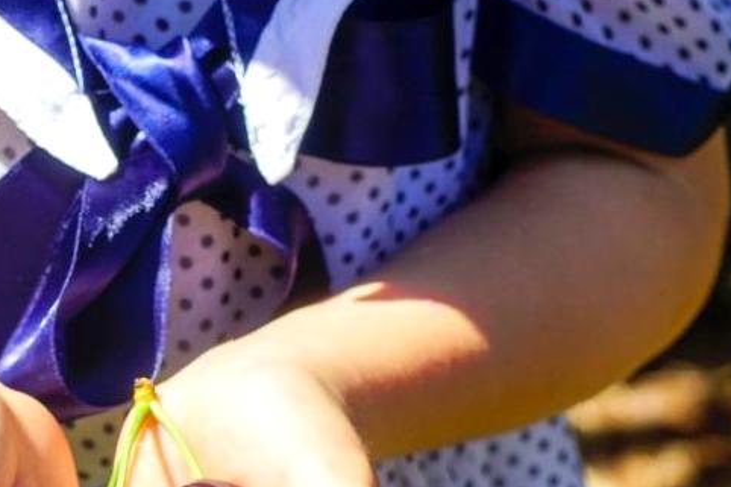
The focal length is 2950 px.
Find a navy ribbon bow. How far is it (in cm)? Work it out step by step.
Pixel: (135, 226)
Edges: (55, 411), (222, 50)
Size in the image = √((222 − 55)² + (411 − 50)²) = 398 px
Physical size ≈ 8.5 cm
Depth = focal length × physical size ÷ size in the image = 2950 × 8.5 ÷ 398 = 63.0 cm
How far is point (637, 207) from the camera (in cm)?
68.0
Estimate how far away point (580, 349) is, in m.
0.667
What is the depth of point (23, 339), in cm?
63.9
